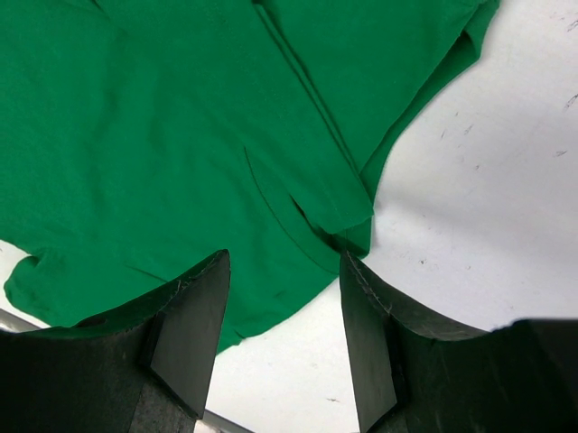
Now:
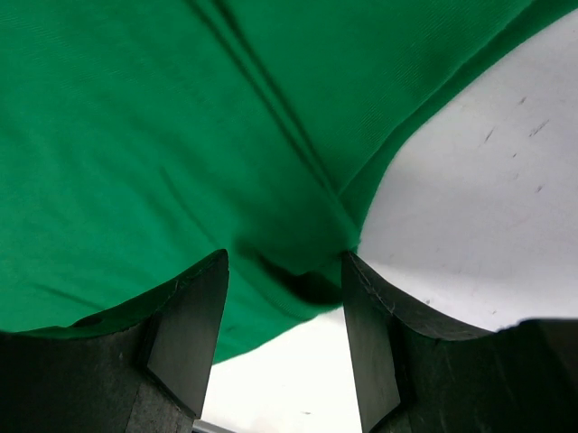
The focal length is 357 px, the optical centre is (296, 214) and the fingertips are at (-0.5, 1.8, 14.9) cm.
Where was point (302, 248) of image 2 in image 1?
[336, 213]
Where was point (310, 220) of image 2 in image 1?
[341, 190]
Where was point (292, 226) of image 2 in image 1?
[330, 196]
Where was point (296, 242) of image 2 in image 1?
[332, 208]
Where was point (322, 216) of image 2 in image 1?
[349, 187]
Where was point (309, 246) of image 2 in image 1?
[340, 211]
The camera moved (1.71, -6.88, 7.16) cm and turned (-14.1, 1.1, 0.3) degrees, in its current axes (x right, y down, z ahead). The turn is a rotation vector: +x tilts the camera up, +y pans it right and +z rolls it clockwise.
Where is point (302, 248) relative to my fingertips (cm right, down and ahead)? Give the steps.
Same point in image 1: (336, 213)
Lens distortion: small
Without the rotation = (336, 213) rotated by (14.1, -1.1, -0.3) degrees = (330, 123)
Parallax in y = 123 - 248 = -125 px
Pixels from centre = 123 - 214 = -91 px
Depth = (focal length * move down - pixels from centre * move ahead) / parallax = (357 * (-6.88) - (-91) * 7.16) / (-125) = (-2456.16 - (-651.56)) / (-125) = -1804.6 / (-125) = 14.4 cm
Right of the camera = (x - centre x) * depth / focal length = (302 - 296) * 14.4 / 357 = 0.2 cm
Down from the camera = (y - centre y) * depth / focal length = (248 - 214) * 14.4 / 357 = 1.4 cm
Offset = (right, down, depth) - fingertips = (0.2, 1.4, 14.4) - (-0.5, 1.8, 14.9) = (0.7, -0.4, -0.5) cm
Between the fingers? yes
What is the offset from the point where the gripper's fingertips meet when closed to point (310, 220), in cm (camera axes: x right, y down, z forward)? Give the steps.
Same point in image 1: (341, 190)
Lens distortion: small
Without the rotation = (341, 190) rotated by (14.1, -1.1, -0.3) degrees = (336, 98)
Parallax in y = 98 - 220 = -122 px
Pixels from centre = 98 - 214 = -116 px
Depth = (focal length * move down - pixels from centre * move ahead) / parallax = (357 * (-6.88) - (-116) * 7.16) / (-122) = (-2456.16 - (-830.56)) / (-122) = -1625.6 / (-122) = 13.3 cm
Right of the camera = (x - centre x) * depth / focal length = (310 - 296) * 13.3 / 357 = 0.5 cm
Down from the camera = (y - centre y) * depth / focal length = (220 - 214) * 13.3 / 357 = 0.2 cm
Offset = (right, down, depth) - fingertips = (0.5, 0.2, 13.3) - (-0.5, 1.8, 14.9) = (1.0, -1.6, -1.6) cm
Between the fingers? no
